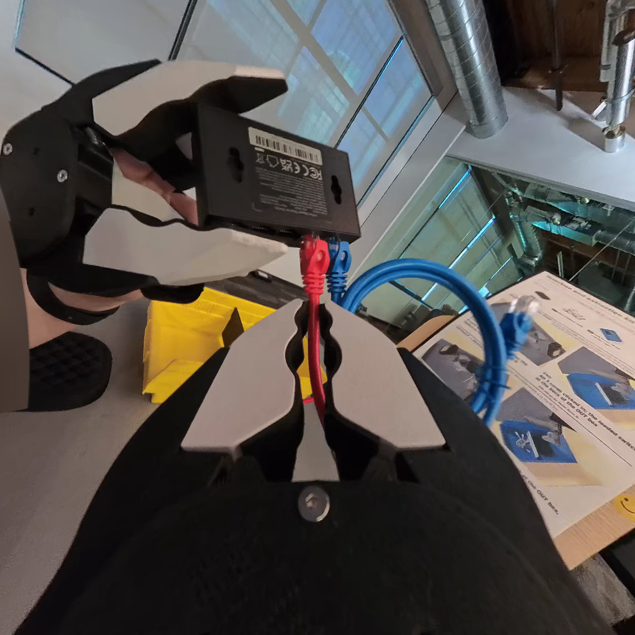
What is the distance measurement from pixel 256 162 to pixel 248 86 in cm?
3.4

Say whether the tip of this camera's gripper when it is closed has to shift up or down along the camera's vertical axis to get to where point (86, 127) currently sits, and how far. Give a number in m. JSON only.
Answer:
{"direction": "up", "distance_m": 0.085}

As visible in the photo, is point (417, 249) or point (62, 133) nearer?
point (62, 133)

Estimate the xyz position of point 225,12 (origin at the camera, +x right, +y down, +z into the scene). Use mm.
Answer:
(-677, -2252, 1964)

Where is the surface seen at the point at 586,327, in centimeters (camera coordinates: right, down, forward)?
(43.5, 1.7, 43.1)

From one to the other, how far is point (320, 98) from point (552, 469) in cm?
323.1

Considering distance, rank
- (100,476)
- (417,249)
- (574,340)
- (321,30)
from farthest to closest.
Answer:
(417,249) > (321,30) > (574,340) > (100,476)

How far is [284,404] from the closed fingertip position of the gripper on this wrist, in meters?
0.078

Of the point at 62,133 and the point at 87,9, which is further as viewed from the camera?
the point at 87,9

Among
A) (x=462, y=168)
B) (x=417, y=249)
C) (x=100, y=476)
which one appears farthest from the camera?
(x=417, y=249)

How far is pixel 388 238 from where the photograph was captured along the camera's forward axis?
3.658m

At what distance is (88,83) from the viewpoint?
0.418ft

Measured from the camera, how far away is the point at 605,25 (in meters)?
1.666

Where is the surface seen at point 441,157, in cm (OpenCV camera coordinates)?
(141.7, -183.5, 305.6)

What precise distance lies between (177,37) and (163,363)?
2682 mm

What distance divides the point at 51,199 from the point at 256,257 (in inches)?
4.06

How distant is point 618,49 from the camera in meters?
1.533

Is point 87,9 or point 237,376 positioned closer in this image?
point 237,376

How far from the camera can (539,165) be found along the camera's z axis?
246.8 cm

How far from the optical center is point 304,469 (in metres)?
0.451

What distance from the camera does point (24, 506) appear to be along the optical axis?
0.238m

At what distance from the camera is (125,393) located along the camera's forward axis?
0.372 metres

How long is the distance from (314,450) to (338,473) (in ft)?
0.191

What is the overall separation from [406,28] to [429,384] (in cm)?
370.5

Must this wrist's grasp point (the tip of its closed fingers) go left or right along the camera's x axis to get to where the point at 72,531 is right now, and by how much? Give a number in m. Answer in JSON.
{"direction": "left", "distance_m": 0.222}

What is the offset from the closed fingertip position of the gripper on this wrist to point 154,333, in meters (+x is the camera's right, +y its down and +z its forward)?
(-0.258, 0.032, 0.278)

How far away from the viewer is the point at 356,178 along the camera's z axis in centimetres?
327.6
